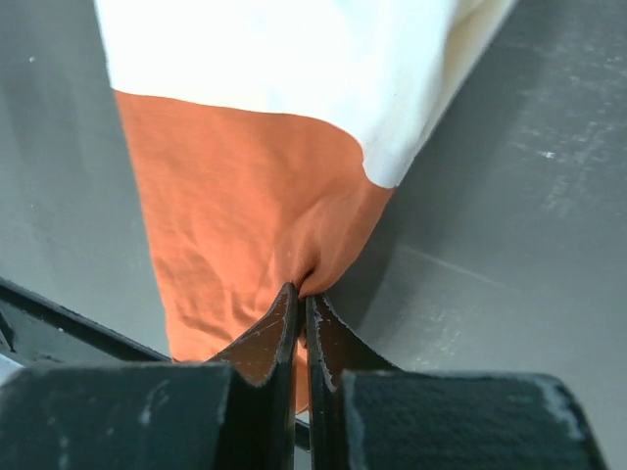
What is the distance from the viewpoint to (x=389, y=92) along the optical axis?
0.117m

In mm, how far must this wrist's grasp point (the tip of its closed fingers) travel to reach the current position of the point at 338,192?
40

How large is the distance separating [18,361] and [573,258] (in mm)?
540

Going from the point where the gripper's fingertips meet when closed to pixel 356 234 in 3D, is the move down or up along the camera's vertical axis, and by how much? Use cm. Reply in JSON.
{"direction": "up", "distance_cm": 2.2}

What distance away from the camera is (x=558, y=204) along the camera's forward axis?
133 millimetres

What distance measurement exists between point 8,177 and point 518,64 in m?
0.292

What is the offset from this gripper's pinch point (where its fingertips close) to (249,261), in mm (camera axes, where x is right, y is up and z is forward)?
(-28, 9, 39)

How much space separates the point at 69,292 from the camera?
1.006ft

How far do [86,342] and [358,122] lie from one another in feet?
1.112

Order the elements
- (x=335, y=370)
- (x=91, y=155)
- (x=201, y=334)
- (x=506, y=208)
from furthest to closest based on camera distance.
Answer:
1. (x=201, y=334)
2. (x=91, y=155)
3. (x=506, y=208)
4. (x=335, y=370)

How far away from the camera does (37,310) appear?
36.0cm

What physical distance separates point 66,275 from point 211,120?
0.219 m

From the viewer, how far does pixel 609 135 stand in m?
0.117

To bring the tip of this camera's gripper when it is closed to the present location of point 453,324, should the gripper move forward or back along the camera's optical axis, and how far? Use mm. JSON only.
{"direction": "forward", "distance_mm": 32}

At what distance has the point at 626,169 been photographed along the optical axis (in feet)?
0.394

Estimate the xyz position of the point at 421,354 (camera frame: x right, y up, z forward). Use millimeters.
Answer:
(56, -61, 199)

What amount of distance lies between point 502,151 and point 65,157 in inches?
8.75

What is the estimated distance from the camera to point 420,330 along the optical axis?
0.623 ft

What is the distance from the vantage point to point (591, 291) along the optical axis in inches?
5.77

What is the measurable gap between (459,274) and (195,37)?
139 millimetres

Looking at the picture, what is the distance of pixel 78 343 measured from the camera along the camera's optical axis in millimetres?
352

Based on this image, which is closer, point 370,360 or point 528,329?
point 370,360

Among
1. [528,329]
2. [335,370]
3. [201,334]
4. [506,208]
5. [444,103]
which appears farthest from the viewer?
[201,334]

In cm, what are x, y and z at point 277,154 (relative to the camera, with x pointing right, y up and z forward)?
(-1.4, 3.3, 15.0)

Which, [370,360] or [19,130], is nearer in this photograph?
[370,360]

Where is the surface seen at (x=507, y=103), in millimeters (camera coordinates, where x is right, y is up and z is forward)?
(62, 43, 122)
